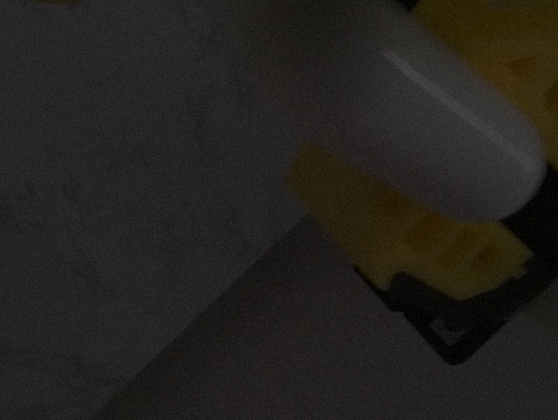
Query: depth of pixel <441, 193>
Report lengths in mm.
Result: Approximately 103 millimetres.
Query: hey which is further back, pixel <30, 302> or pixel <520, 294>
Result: Pixel <30, 302> is more distant.
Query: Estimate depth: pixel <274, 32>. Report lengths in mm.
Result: Estimated at 89 millimetres.
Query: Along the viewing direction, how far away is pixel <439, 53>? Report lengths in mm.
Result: Somewhere near 96 millimetres.
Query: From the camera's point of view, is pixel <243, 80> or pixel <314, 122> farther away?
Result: That's pixel <243, 80>.
